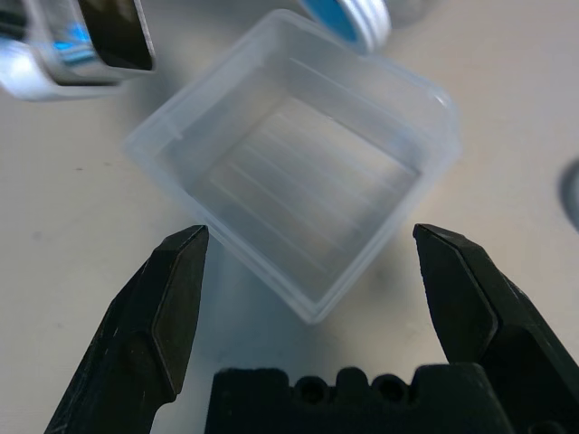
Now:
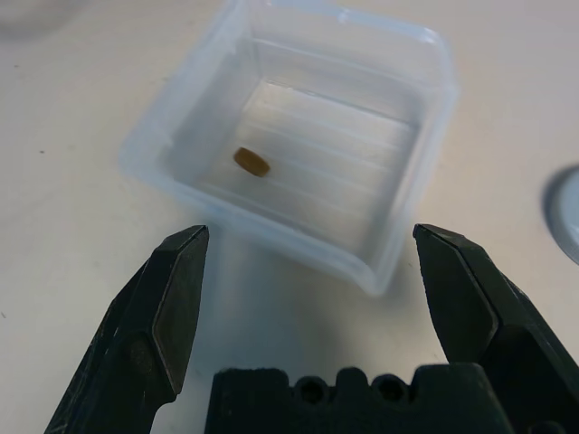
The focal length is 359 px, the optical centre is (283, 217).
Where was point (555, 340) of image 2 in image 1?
on the gripper
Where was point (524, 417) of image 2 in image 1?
on the gripper
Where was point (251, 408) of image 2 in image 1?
on the gripper
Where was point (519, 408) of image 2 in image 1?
on the gripper
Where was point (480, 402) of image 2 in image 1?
on the gripper
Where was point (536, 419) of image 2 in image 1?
on the gripper
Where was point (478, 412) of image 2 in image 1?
on the gripper
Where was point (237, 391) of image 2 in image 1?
on the gripper
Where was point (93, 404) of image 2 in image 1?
on the gripper
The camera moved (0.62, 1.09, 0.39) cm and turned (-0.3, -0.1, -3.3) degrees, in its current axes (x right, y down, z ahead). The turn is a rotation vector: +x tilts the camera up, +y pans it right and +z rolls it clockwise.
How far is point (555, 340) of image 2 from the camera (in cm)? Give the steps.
In image 1: it moves with the camera, so can't triangulate
Depth by eye ~ 7.0 cm
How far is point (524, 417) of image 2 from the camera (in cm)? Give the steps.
In image 1: it moves with the camera, so can't triangulate
Depth by eye ~ 7.2 cm
